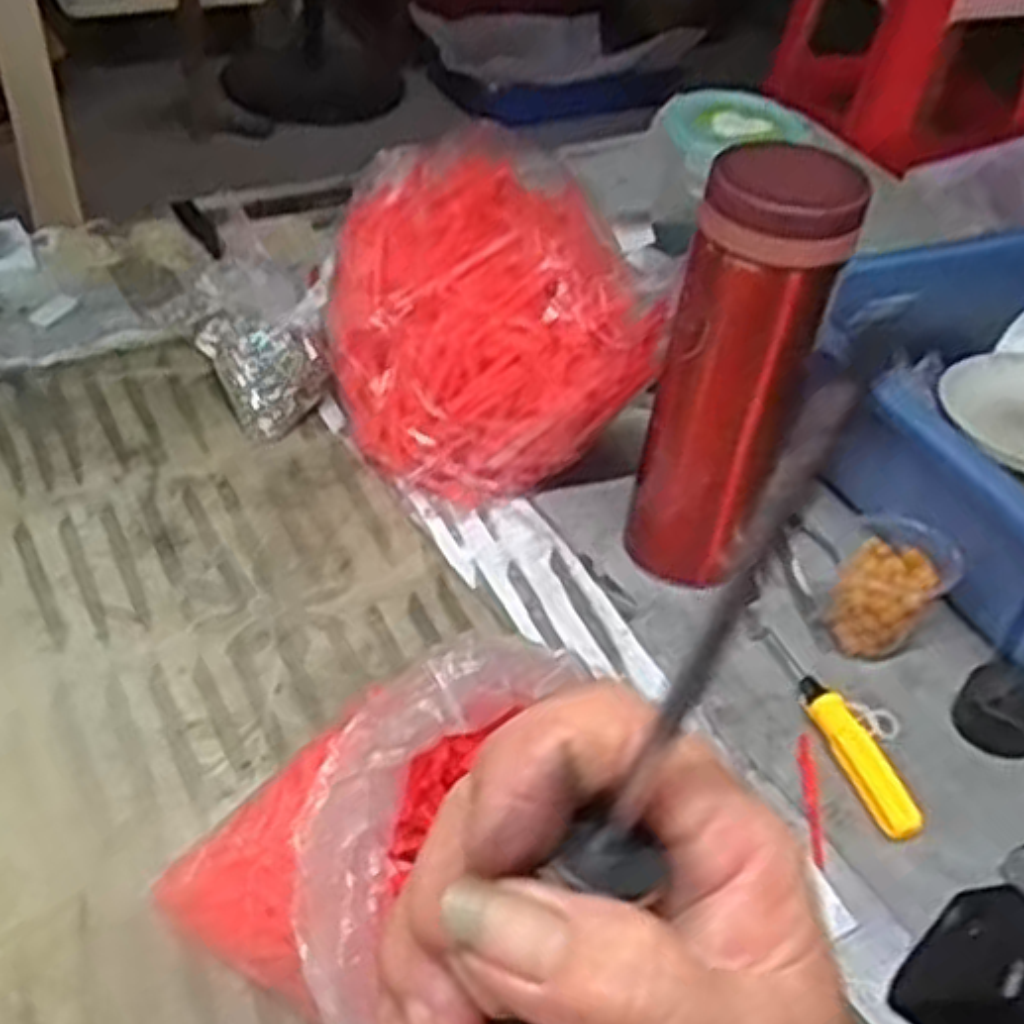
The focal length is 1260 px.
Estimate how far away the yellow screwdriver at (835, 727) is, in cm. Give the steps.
Opposite edges: (759, 611), (909, 839)
Real span across the view: about 11.4 cm
Span in the image = sqrt((909 - 759)^2 + (839 - 611)^2) = 273 px
Distance from the camera = focal length * real span / span in the image = 1260 * 11.4 / 273 = 52.6 cm
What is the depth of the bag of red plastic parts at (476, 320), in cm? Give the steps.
Opposite edges: (476, 136), (476, 506)
Real span across the view: about 18.6 cm
Span in the image = 506 - 136 = 370 px
Distance from the camera = focal length * real span / span in the image = 1260 * 18.6 / 370 = 63.3 cm
